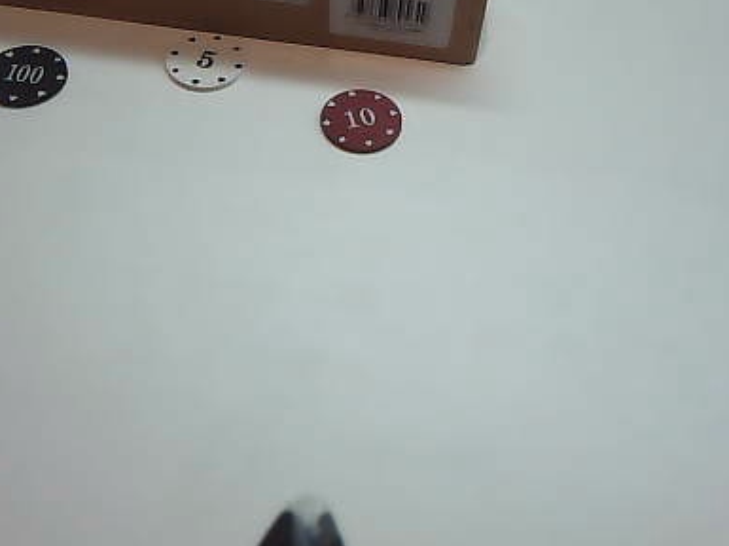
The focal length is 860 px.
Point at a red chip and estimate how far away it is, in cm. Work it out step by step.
Pixel: (360, 120)
Opposite edges: (320, 121), (400, 121)
Apparent size = 400 − 320 = 80 px
Real size ≈ 3.8 cm
Distance = focal length × real size / apparent size = 860 × 3.8 / 80 = 40.9 cm
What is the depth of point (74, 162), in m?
0.378
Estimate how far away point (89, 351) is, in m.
0.323
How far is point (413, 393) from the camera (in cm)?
32.2
